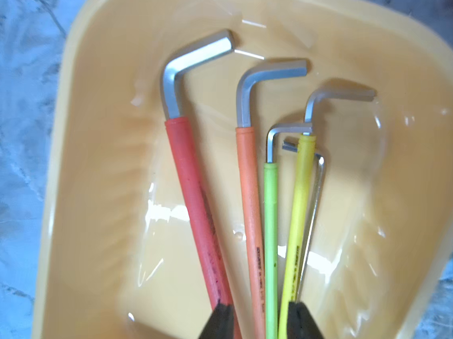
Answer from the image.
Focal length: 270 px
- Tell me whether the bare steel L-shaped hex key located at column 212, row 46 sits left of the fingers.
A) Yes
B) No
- A
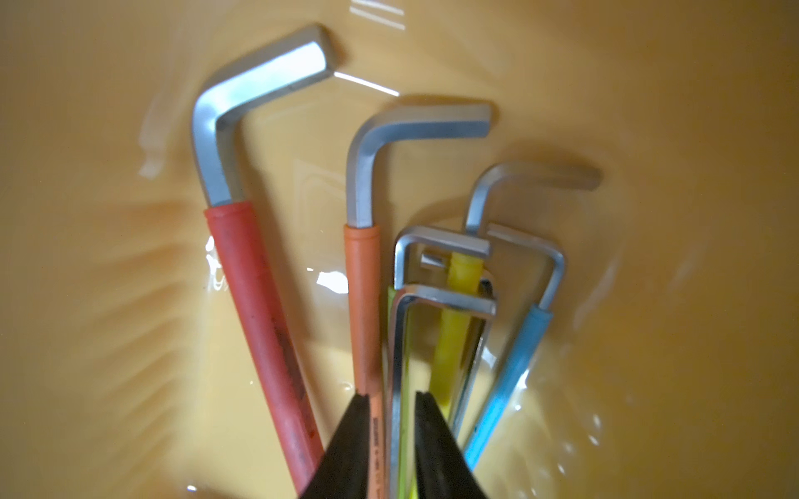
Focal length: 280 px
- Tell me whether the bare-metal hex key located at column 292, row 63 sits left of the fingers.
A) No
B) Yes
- B
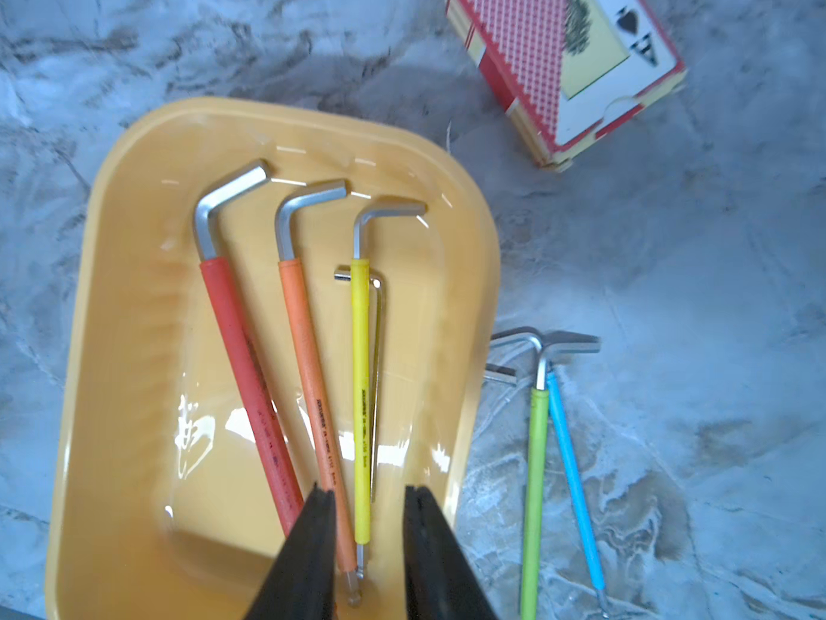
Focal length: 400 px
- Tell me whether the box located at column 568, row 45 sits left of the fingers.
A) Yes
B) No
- B
